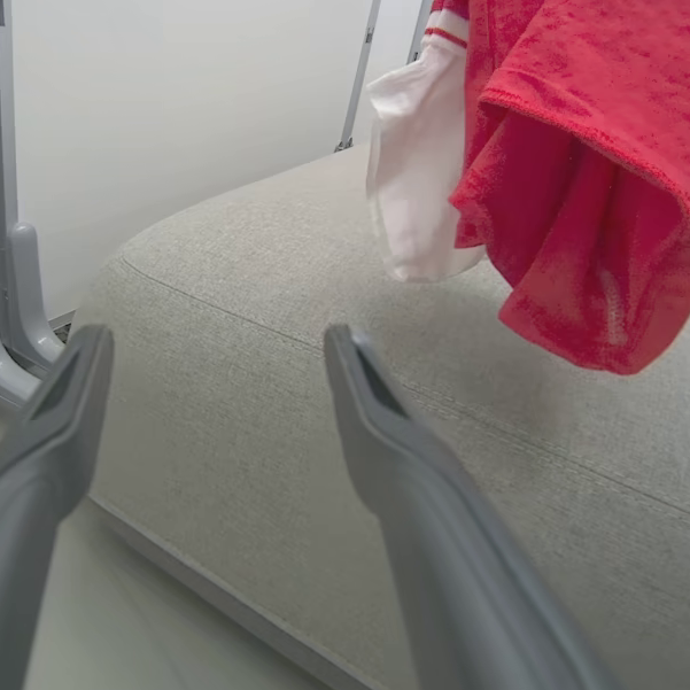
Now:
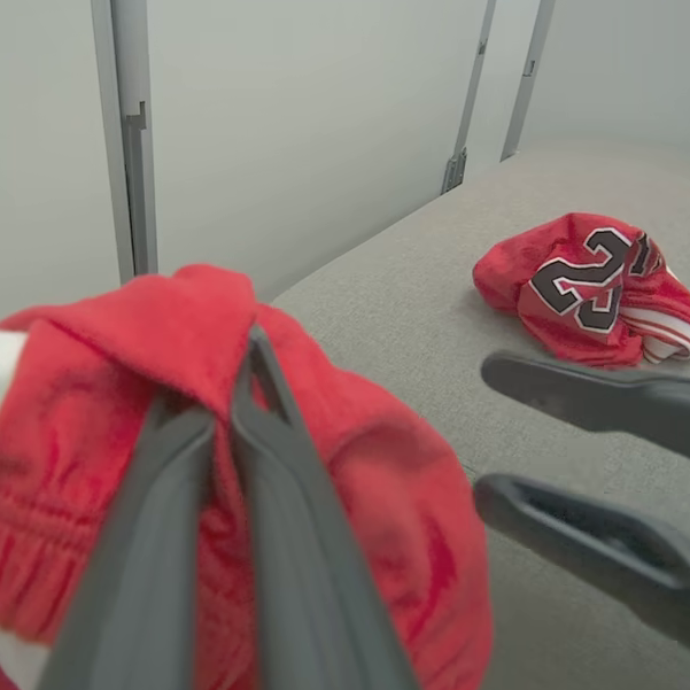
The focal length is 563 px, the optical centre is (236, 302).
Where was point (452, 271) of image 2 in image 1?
[355, 197]
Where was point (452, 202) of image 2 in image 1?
[350, 153]
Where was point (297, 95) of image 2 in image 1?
[186, 36]
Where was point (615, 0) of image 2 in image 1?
out of view
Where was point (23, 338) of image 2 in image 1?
moved
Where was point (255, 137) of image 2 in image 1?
[137, 71]
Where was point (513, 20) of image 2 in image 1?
[399, 12]
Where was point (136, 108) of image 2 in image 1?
out of view
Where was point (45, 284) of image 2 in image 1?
out of view
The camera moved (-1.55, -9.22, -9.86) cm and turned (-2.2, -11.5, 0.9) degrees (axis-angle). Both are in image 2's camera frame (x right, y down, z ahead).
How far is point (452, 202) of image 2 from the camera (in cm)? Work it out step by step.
Same point in image 1: (350, 153)
Lens distortion: small
Corrected for the turn = (350, 153) rotated by (2.2, 11.5, -0.9) degrees = (474, 116)
Shift in y = 116 - 202 = -86 px
Pixels from centre = 116 - 302 = -186 px
Depth = (focal length * move down - pixels from centre * move ahead) / shift = (563 * (-9.22) - (-186) * (-9.86)) / (-86) = (-5190.86 - 1833.96) / (-86) = -7024.82 / (-86) = 81.7 cm
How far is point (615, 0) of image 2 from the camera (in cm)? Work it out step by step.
Same point in image 1: out of view, so can't triangulate
Depth: about 116.0 cm
